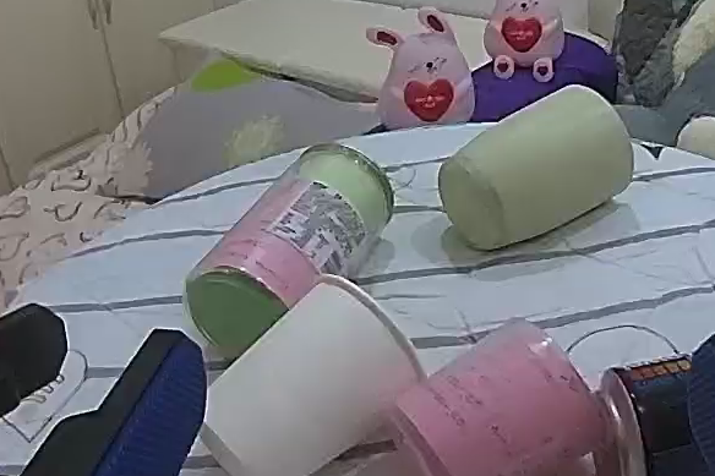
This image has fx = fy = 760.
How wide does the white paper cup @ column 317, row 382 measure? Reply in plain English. Maybe 2.3 inches.
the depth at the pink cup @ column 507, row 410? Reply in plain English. It's about 10.5 inches away.
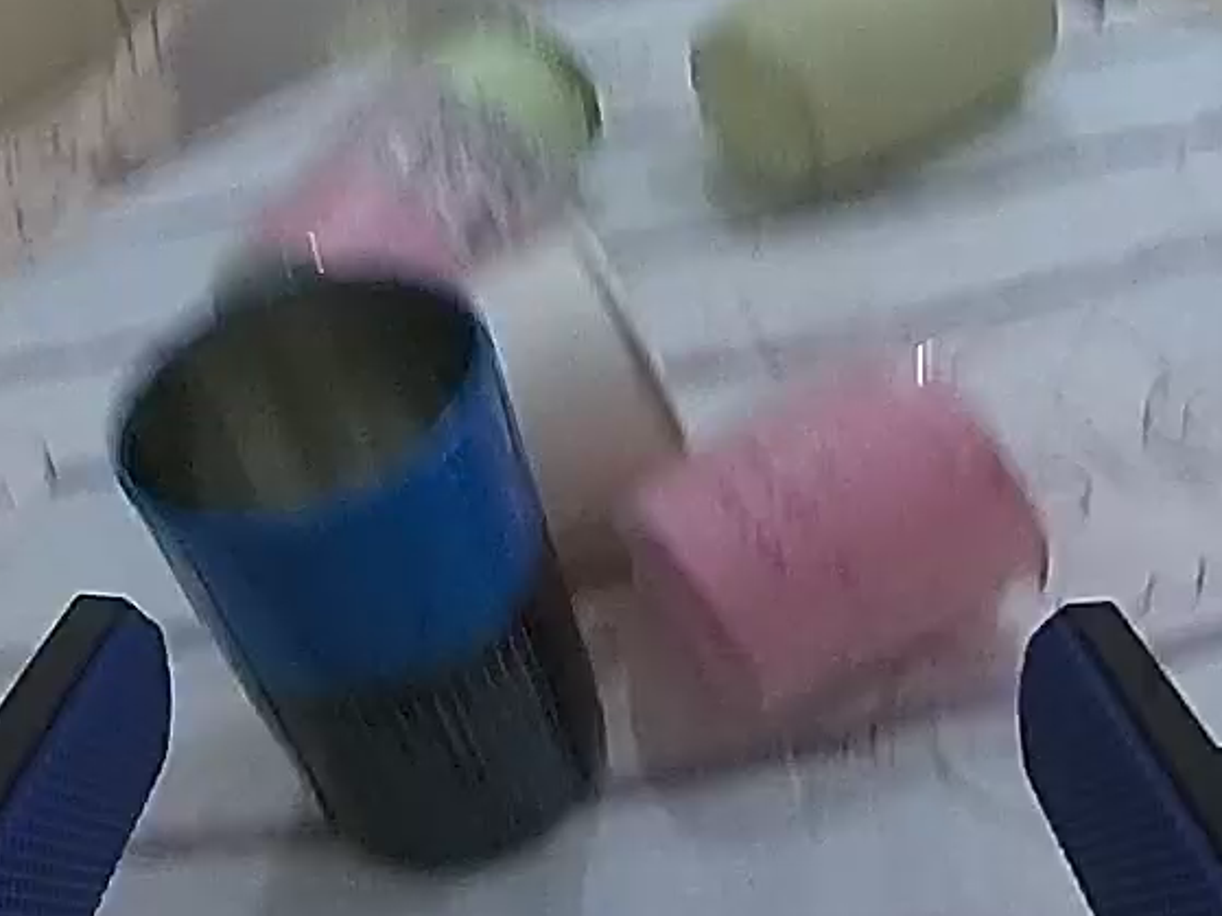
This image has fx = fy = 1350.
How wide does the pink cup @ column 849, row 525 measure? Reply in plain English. Maybe 2.8 inches.
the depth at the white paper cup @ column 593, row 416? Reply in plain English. It's about 11.2 inches away.
